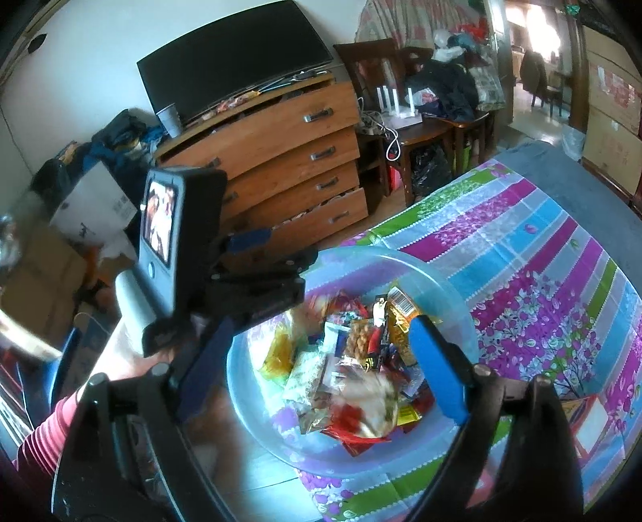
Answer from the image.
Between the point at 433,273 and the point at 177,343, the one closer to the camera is the point at 177,343.
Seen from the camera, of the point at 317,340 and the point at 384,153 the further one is the point at 384,153.
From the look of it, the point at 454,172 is 135.5 cm from the camera.
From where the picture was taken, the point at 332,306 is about 45.0 cm away.
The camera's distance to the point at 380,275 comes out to 42.1 cm.
